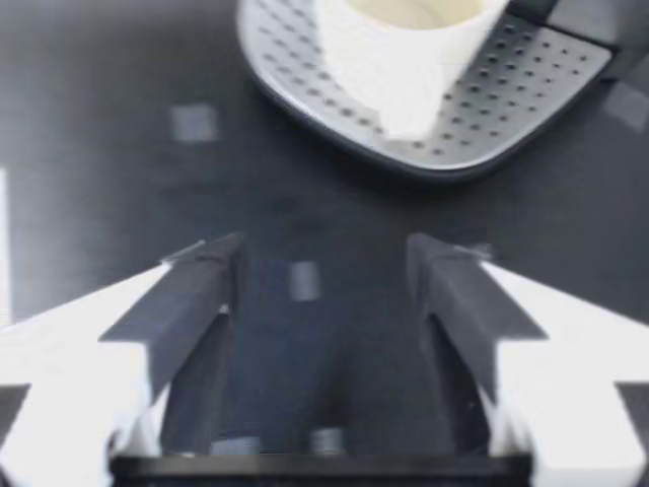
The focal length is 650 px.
- the cup located at (400, 46) depth estimate: 8.8 inches
- 3D distance between the cup located at (400, 46) and the tray located at (517, 96): 4.1 inches
- distance from the spot at pixel (35, 112) to the spot at pixel (208, 68): 3.6 inches
- point-to-point distance the spot at pixel (432, 148)–the spot at pixel (403, 183): 1.4 inches
